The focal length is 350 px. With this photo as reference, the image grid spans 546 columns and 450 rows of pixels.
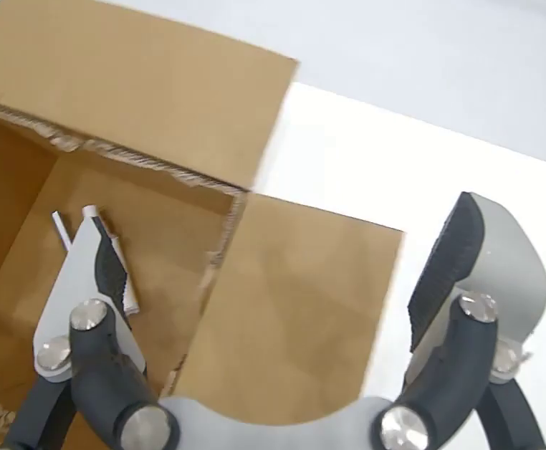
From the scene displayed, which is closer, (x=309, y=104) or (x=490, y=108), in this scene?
(x=309, y=104)

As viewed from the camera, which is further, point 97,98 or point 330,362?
point 97,98

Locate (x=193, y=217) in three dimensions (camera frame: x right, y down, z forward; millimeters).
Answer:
(-99, -6, 428)

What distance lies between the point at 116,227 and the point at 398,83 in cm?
102.1

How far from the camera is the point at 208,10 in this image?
117.7 cm

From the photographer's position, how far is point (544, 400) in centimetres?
38.5

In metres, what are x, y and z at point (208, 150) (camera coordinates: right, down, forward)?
(-0.055, -0.057, 0.281)

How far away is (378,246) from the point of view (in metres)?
0.236

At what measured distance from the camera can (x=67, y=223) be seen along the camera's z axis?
441 mm

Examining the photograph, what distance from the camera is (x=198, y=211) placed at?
1.404 ft

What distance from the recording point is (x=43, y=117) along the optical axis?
0.295 metres

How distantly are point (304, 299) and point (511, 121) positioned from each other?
1186 millimetres

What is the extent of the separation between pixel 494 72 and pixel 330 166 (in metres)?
1.050

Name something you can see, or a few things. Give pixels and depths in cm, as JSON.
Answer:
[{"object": "box", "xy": [130, 62], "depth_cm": 29.3}]

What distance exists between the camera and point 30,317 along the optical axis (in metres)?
0.427

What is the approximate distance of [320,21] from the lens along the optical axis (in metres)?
1.161

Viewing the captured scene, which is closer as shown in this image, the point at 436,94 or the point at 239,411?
the point at 239,411

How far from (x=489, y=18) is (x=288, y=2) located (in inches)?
29.53
